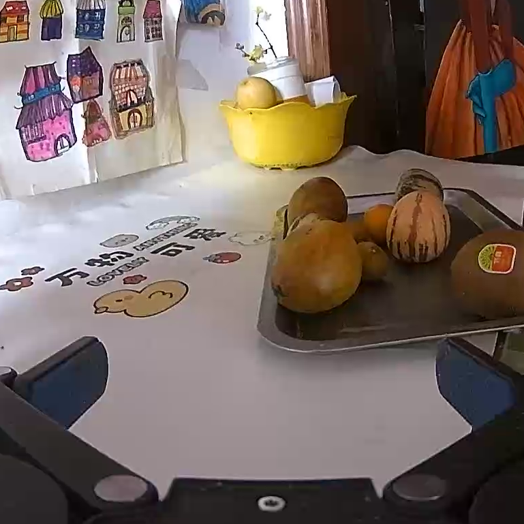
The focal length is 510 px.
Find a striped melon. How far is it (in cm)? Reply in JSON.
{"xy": [419, 227], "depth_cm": 35.9}
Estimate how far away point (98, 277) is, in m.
0.401
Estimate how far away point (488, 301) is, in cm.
25.9
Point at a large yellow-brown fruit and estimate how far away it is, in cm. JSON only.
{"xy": [317, 267], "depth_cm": 29.5}
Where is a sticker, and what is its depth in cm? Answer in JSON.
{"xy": [495, 258], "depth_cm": 25.8}
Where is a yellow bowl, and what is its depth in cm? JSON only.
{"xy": [290, 135], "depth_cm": 71.3}
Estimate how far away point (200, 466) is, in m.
0.191
